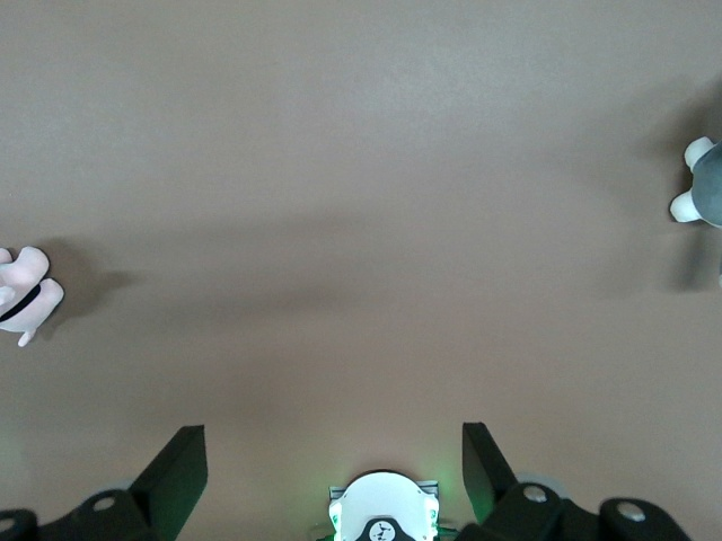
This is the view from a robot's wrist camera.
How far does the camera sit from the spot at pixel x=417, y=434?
71.2 centimeters
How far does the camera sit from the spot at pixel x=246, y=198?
60.4 centimeters
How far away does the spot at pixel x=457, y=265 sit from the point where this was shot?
62.7 centimeters
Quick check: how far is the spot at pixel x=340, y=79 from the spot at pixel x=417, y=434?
54.9 centimeters
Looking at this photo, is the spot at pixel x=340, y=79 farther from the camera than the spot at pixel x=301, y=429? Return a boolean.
false
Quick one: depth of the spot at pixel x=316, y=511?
76.2 centimeters
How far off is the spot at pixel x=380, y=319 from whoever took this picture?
65.3 centimeters
